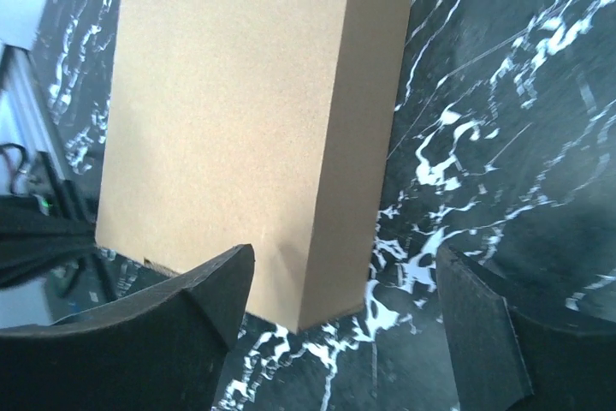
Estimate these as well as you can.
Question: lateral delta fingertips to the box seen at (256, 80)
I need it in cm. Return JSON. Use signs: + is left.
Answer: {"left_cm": 4.2}

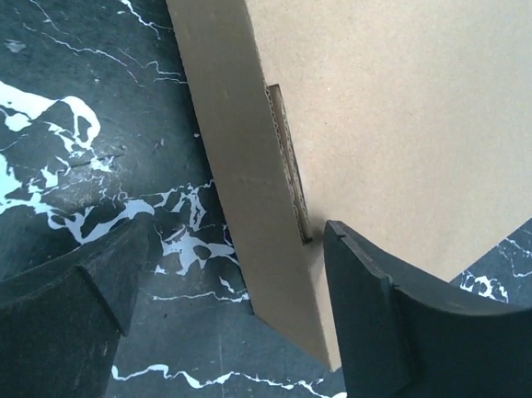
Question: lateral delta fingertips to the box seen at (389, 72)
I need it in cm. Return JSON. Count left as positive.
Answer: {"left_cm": -6.3}

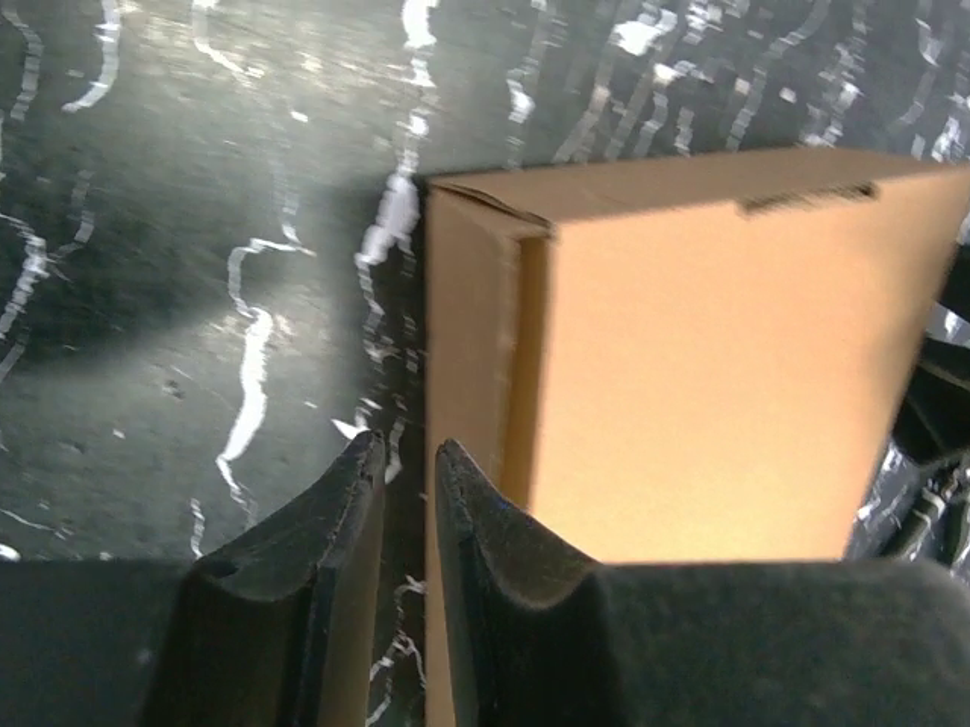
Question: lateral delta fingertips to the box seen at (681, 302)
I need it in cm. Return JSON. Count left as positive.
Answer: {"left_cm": -7.3}

